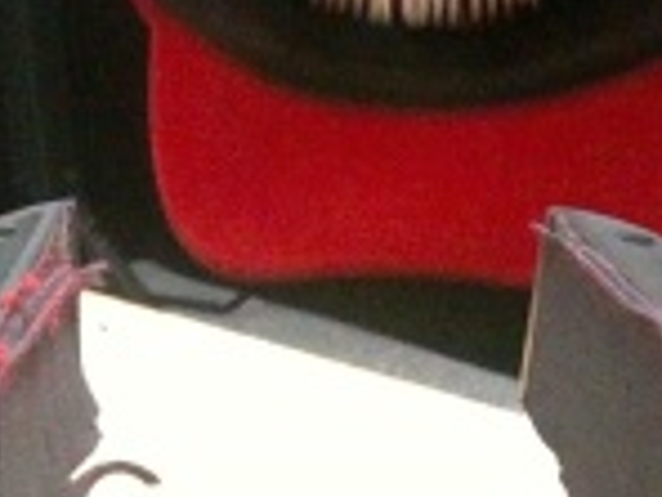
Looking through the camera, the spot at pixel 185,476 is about 49.2 cm away.
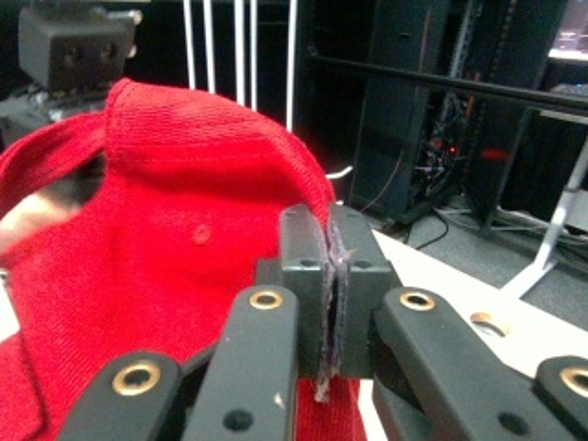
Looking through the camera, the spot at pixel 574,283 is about 169.3 cm away.
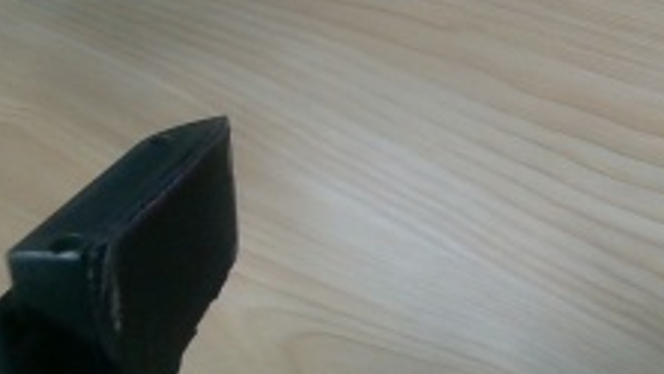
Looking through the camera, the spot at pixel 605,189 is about 18.5 cm away.
